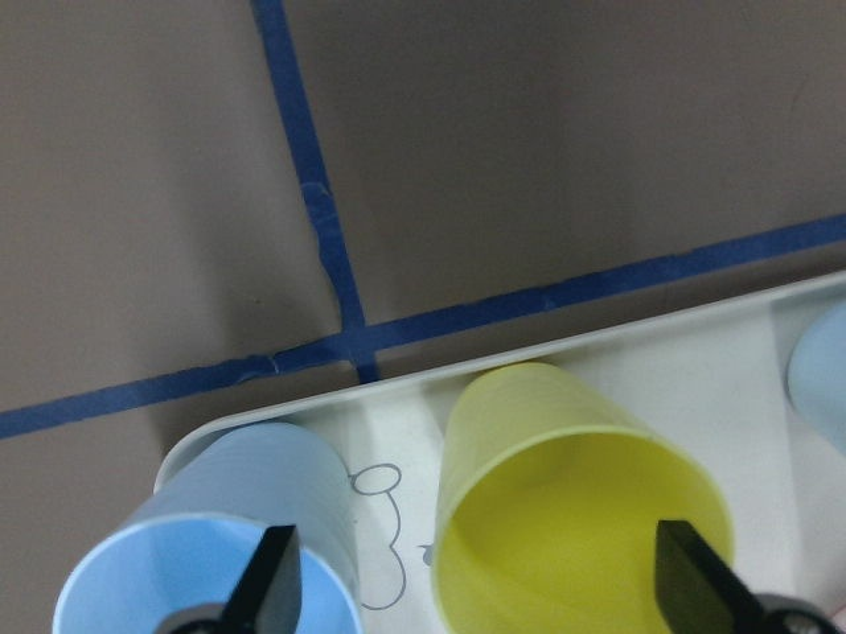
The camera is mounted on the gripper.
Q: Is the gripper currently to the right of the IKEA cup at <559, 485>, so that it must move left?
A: No
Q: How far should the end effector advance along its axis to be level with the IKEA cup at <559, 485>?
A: 0.058 meters
